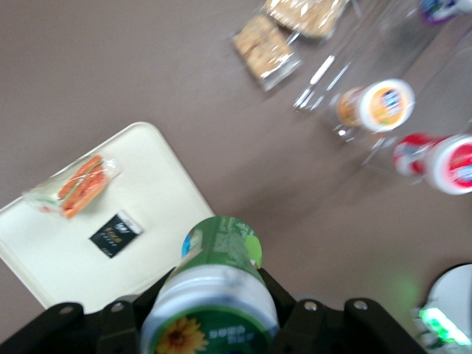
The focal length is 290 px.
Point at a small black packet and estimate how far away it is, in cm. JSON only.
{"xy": [113, 236], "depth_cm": 49.3}
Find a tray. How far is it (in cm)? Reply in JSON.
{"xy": [46, 248], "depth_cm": 52.4}
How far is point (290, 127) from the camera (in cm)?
48.8
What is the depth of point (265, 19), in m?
0.42
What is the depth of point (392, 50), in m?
0.46
